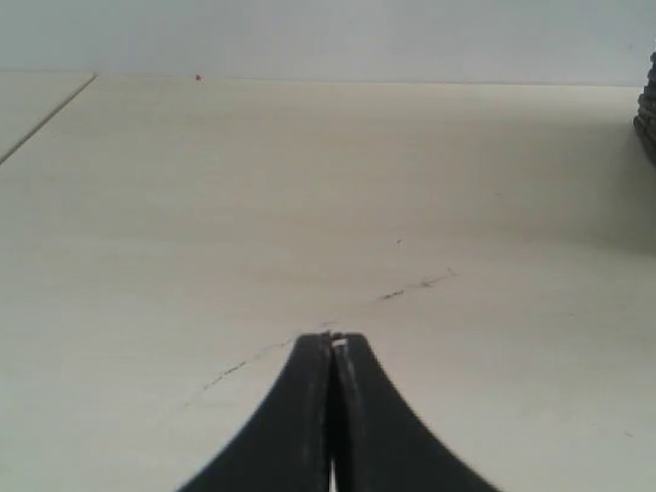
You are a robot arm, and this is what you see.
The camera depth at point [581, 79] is 0.645 m.
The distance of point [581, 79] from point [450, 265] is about 0.360 m.
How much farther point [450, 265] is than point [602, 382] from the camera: 0.080 m.
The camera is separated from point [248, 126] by 0.590 m.
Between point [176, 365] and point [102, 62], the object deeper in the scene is point [102, 62].
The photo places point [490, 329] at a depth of 0.364 m.
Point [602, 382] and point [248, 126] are 0.399 m apart.
